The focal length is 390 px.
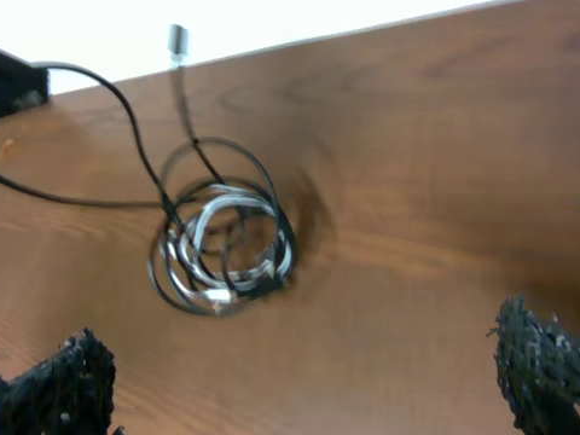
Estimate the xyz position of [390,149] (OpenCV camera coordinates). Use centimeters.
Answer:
(10.9, -7.3, 42.2)

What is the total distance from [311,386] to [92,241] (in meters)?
0.40

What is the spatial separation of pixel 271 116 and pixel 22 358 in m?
0.46

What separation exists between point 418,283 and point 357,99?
248 millimetres

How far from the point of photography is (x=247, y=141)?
0.53 metres

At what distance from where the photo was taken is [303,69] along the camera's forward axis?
1.819ft

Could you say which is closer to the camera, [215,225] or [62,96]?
[215,225]

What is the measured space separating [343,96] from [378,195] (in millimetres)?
162

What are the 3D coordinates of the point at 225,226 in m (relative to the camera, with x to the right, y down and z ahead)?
(-0.077, 0.011, 0.468)

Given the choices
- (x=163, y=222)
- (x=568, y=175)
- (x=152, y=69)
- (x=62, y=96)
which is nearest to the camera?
(x=568, y=175)

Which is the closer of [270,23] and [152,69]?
[270,23]

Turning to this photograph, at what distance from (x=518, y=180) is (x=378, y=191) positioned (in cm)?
12.5

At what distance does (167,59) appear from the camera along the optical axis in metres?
0.71

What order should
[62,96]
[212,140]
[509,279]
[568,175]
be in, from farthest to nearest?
[62,96]
[212,140]
[568,175]
[509,279]

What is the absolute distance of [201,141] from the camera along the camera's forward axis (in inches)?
22.46

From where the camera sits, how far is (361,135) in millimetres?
447

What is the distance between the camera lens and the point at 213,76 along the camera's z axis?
0.65 meters

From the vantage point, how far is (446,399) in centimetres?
28.7

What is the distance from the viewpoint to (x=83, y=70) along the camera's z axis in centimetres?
80.7

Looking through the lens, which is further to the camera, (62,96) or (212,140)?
(62,96)

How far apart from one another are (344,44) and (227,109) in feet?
0.63

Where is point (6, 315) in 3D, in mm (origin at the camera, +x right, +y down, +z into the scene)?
(-411, 143, 563)

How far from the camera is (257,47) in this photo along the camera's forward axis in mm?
627
